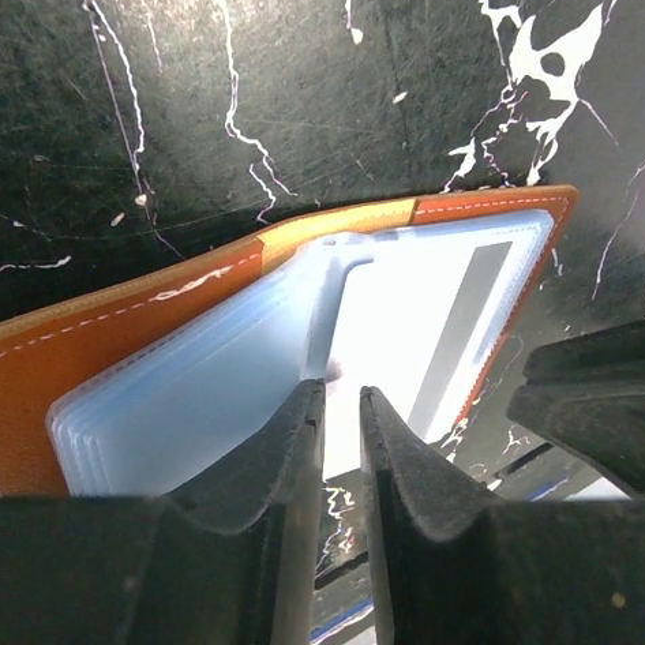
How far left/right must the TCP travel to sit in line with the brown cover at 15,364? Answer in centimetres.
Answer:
Left by 5.5 centimetres.
